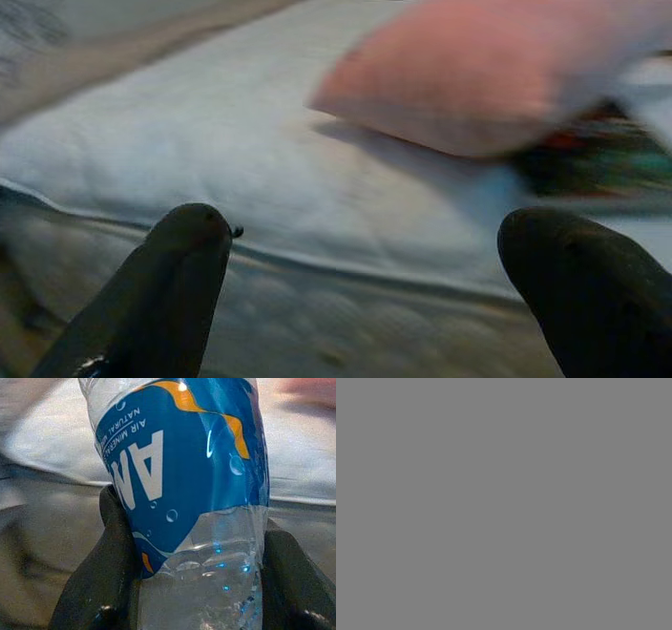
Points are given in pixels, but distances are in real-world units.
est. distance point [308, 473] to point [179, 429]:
38 centimetres
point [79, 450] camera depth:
44 centimetres
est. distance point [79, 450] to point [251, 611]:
41 centimetres
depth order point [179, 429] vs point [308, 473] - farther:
Point [308, 473]
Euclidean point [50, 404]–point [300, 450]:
43 centimetres
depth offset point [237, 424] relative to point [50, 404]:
-46 centimetres
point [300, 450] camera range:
41 centimetres
